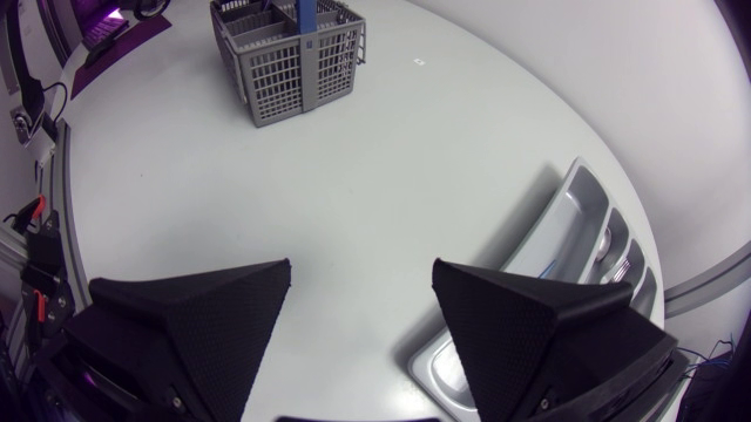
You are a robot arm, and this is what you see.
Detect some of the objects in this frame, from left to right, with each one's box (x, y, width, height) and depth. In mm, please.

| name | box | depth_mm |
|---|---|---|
| gray plastic cutlery basket | [210, 0, 155, 127] | 250 |
| gray cutlery tray | [410, 157, 247, 265] | 283 |

